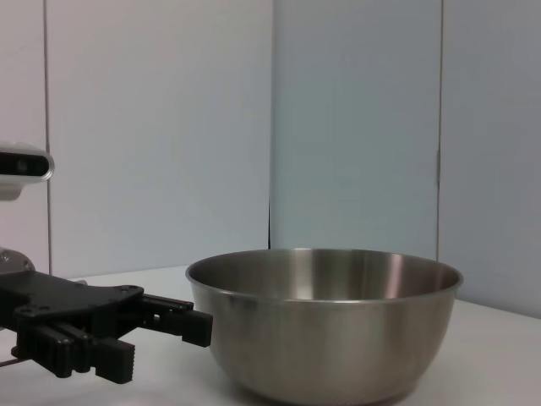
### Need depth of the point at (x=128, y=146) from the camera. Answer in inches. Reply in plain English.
The distance between the lens and the point at (x=128, y=146) is 34.2 inches.

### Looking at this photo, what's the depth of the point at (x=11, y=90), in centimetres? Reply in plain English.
Along the camera's viewing axis, the point at (x=11, y=90) is 75.9 centimetres out.

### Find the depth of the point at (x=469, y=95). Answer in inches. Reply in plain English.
Along the camera's viewing axis, the point at (x=469, y=95) is 26.9 inches out.

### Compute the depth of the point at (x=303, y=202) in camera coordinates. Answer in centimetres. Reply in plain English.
The z-distance from the camera to the point at (x=303, y=202) is 100.1 centimetres.

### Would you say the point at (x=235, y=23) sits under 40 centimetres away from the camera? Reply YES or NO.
NO

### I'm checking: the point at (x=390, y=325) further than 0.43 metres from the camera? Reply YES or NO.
NO

